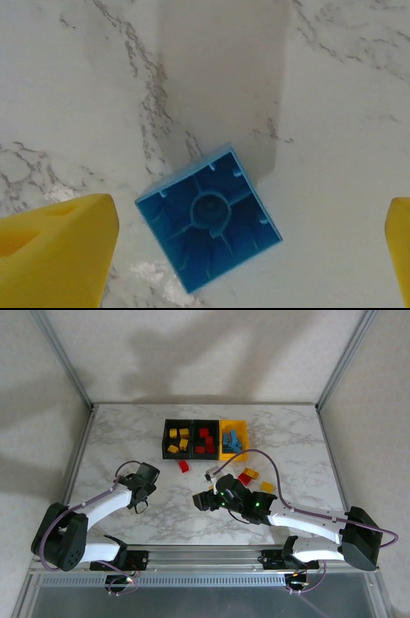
**What's the distance between the gripper's fingertips and the blue lego seen at (209, 217), in cm?**
It measures 1.5 cm.

